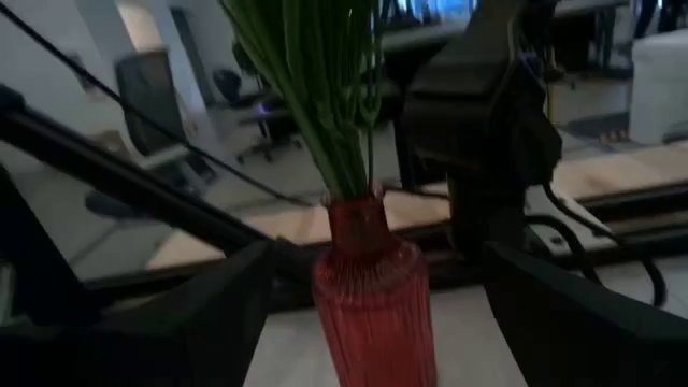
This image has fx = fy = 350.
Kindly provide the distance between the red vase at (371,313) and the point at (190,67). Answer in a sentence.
The distance is about 513 cm.
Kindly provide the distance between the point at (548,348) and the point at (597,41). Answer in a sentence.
The distance is about 502 cm.
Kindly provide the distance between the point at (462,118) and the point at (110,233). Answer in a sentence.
The distance is about 304 cm.
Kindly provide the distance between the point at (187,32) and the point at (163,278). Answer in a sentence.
The distance is about 500 cm.
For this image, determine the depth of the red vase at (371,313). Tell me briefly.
Estimated at 16 cm.
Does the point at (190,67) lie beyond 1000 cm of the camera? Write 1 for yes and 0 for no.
0
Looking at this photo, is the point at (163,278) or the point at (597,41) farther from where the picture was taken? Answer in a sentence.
The point at (597,41), it's more distant.
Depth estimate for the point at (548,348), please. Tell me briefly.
8 cm from the camera.
